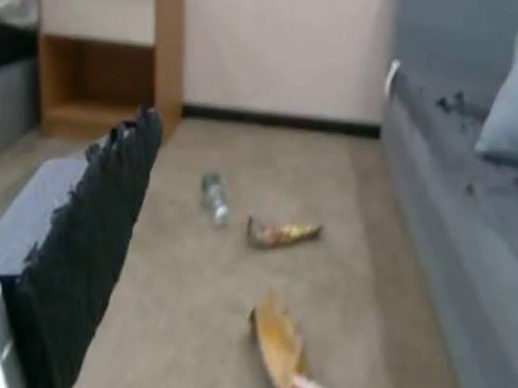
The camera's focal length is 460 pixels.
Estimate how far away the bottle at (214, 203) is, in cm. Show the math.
True size ~ 13.8 cm
Endpoints: (208, 173), (220, 225)
Apparent size = sqrt((220 - 208)**2 + (225 - 173)**2) = 53 px
Depth = focal length * true size / apparent size = 460 * 13.8 / 53 = 119.8 cm
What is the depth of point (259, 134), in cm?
182.8
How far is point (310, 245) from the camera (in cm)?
119.2
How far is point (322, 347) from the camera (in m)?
0.890
